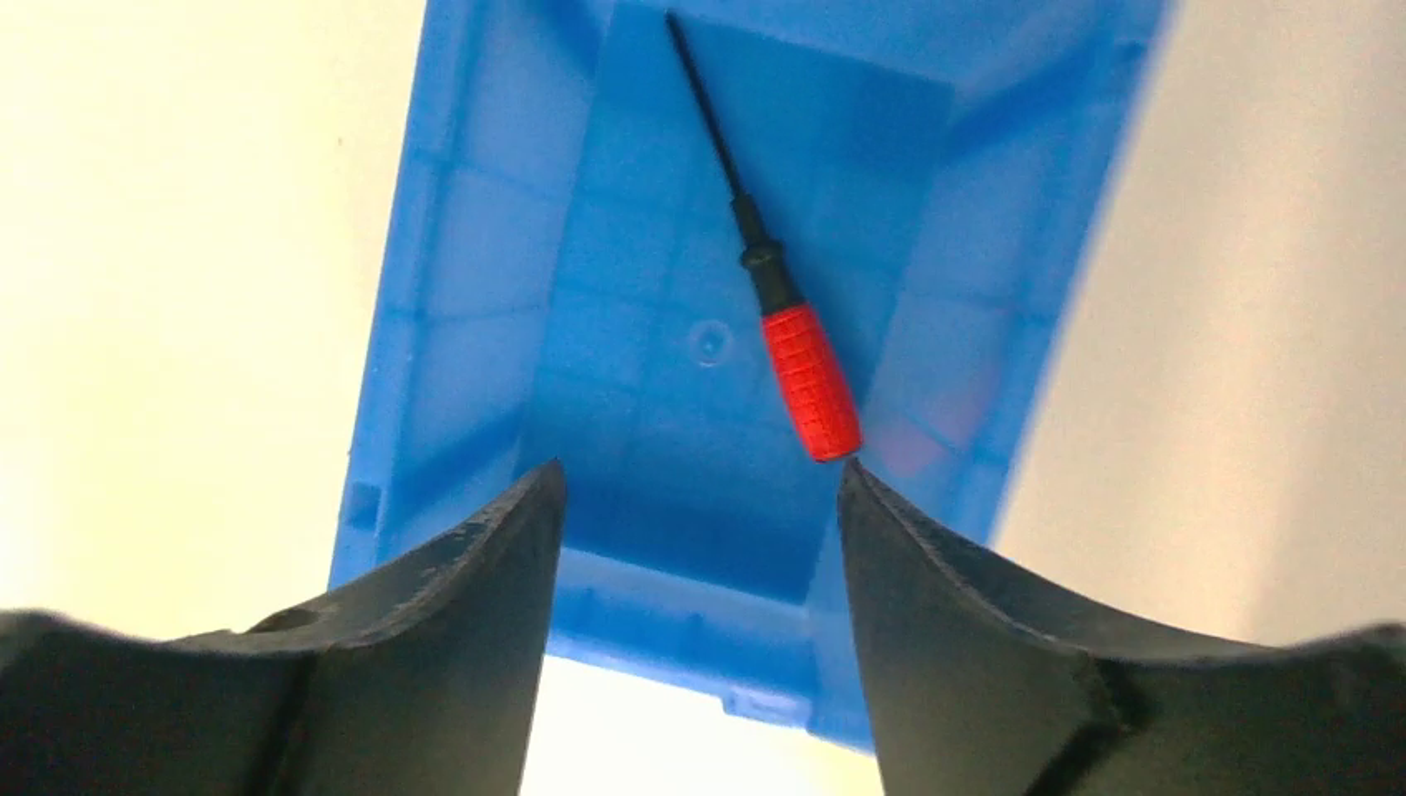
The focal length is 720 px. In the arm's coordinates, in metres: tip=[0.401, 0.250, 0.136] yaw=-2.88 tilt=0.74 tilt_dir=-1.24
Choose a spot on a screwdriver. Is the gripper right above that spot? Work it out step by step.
Screwdriver: pixel (809, 378)
Where the gripper would land: (723, 394)
Error right in the picture ≈ 0.030 m
Error up in the picture ≈ 0.008 m
Picture right, in the arm's axes = (cos(yaw), sin(yaw)) = (cos(-2.88), sin(-2.88)) = (-0.966, -0.259)
Picture up, in the arm's axes = (-sin(yaw), cos(yaw)) = (0.259, -0.966)
Move = error right · picture right + error up · picture up = 0.030 · (-0.966, -0.259) + 0.008 · (0.259, -0.966) = (-0.027, -0.015) m
New position = tip + move = (0.401, 0.250) + (-0.027, -0.015) = (0.374, 0.235) m
Length of the move = √((-0.027)² + (-0.015)²) = 0.031 m
Lined up (within 0.02 m)? 0.031 ≥ 0.02, so no
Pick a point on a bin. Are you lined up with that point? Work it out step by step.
Bin: pixel (498, 266)
Where the gripper would land: (723, 394)
Error right in the picture ≈ -0.062 m
Error up in the picture ≈ 0.046 m
Picture right, in the arm's axes = (cos(yaw), sin(yaw)) = (cos(-2.88), sin(-2.88)) = (-0.966, -0.259)
Picture up, in the arm's axes = (-sin(yaw), cos(yaw)) = (0.259, -0.966)
Move = error right · picture right + error up · picture up = -0.062 · (-0.966, -0.259) + 0.046 · (0.259, -0.966) = (0.072, -0.028) m
New position = tip + move = (0.401, 0.250) + (0.072, -0.028) = (0.473, 0.222) m
Length of the move = √(0.072² + (-0.028)²) = 0.077 m
Lined up (within 0.02 m)? 0.077 ≥ 0.02, so no
